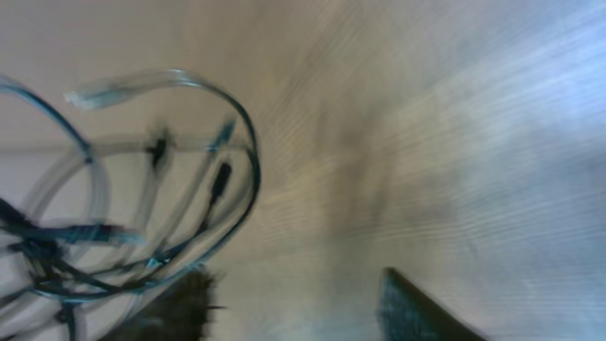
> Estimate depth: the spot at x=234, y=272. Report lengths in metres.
0.55 m
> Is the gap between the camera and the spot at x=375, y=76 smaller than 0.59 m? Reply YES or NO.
YES
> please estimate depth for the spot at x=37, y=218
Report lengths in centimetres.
87 cm
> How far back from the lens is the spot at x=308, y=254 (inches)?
15 in
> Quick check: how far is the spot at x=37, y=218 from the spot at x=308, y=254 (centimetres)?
91 cm
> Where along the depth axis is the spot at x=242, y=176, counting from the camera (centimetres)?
47 cm
